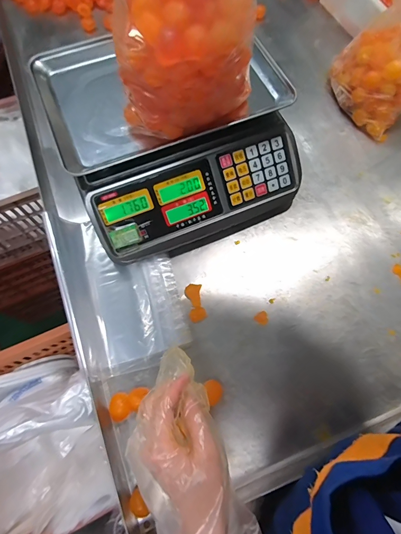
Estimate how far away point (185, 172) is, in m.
0.43
